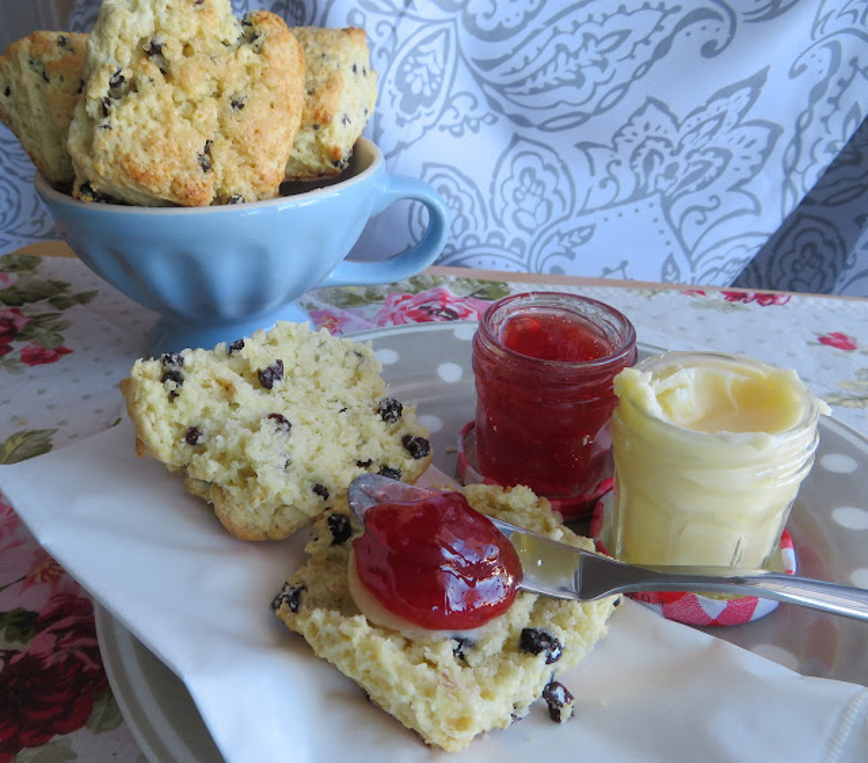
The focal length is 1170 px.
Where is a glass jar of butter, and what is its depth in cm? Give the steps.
Location: (707, 458)
Opposite edges: (653, 564), (756, 361)
Apparent size = sqrt((756 - 653)^2 + (564 - 361)^2) = 228 px
True size ≈ 5.4 cm
Distance from the camera = focal length * true size / apparent size = 1170 * 5.4 / 228 = 27.7 cm
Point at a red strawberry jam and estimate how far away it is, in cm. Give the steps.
Location: (437, 563)
Opposite edges: (358, 537), (517, 590)
Apparent size = sqrt((517 - 358)^2 + (590 - 537)^2) = 168 px
True size ≈ 3.7 cm
Distance from the camera = focal length * true size / apparent size = 1170 * 3.7 / 168 = 25.8 cm
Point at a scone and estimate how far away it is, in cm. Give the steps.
Location: (446, 664)
Opposite edges: (275, 613), (585, 653)
Apparent size = sqrt((585 - 275)^2 + (653 - 613)^2) = 313 px
True size ≈ 6.6 cm
Distance from the camera = focal length * true size / apparent size = 1170 * 6.6 / 313 = 24.7 cm
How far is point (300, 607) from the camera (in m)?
0.256
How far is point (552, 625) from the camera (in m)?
0.258
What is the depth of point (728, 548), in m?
0.277
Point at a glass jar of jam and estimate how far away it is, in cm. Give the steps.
Location: (549, 392)
Opposite edges: (541, 495), (552, 292)
Apparent size = sqrt((552 - 541)^2 + (495 - 292)^2) = 203 px
True size ≈ 5.5 cm
Distance from the camera = focal length * true size / apparent size = 1170 * 5.5 / 203 = 31.7 cm
